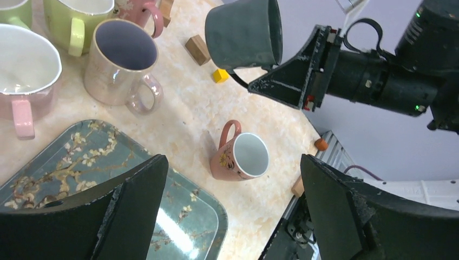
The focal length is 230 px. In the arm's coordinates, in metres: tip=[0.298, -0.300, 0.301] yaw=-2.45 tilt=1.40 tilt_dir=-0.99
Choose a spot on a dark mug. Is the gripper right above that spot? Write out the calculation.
Dark mug: at (243, 21)
Where the gripper would land: (130, 216)
Error right in the image ≈ 0.032 m
Error up in the image ≈ 0.189 m
Image right, in the arm's axes = (cos(yaw), sin(yaw)) = (cos(-2.45), sin(-2.45)) = (-0.770, -0.638)
Image up, in the arm's axes = (-sin(yaw), cos(yaw)) = (0.638, -0.770)
Move = error right × image right + error up × image up = 0.032 × (-0.770, -0.638) + 0.189 × (0.638, -0.770) = (0.096, -0.166) m
Target = tip + move = (0.298, -0.300) + (0.096, -0.166) = (0.394, -0.466) m
Length of the move = √(0.096² + (-0.166)²) = 0.192 m
Lined up (within 0.02 m)? 0.192 ≥ 0.02, so no
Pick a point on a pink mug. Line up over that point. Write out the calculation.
Pink mug: at (31, 65)
Where the gripper would land: (130, 216)
Error right in the image ≈ -0.170 m
Error up in the image ≈ 0.157 m
Image right, in the arm's axes = (cos(yaw), sin(yaw)) = (cos(-2.45), sin(-2.45)) = (-0.770, -0.638)
Image up, in the arm's axes = (-sin(yaw), cos(yaw)) = (0.638, -0.770)
Move = error right × image right + error up × image up = -0.170 × (-0.770, -0.638) + 0.157 × (0.638, -0.770) = (0.231, -0.012) m
Target = tip + move = (0.298, -0.300) + (0.231, -0.012) = (0.529, -0.312) m
Length of the move = √(0.231² + (-0.012)²) = 0.231 m
Lined up before the move (within 0.02 m)? 0.231 ≥ 0.02, so no
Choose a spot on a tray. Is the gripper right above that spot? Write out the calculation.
Tray: at (93, 153)
Where the gripper would land: (130, 216)
Error right in the image ≈ -0.073 m
Error up in the image ≈ 0.084 m
Image right, in the arm's axes = (cos(yaw), sin(yaw)) = (cos(-2.45), sin(-2.45)) = (-0.770, -0.638)
Image up, in the arm's axes = (-sin(yaw), cos(yaw)) = (0.638, -0.770)
Move = error right × image right + error up × image up = -0.073 × (-0.770, -0.638) + 0.084 × (0.638, -0.770) = (0.110, -0.018) m
Target = tip + move = (0.298, -0.300) + (0.110, -0.018) = (0.408, -0.318) m
Length of the move = √(0.110² + (-0.018)²) = 0.111 m
Lined up (within 0.02 m)? 0.111 ≥ 0.02, so no
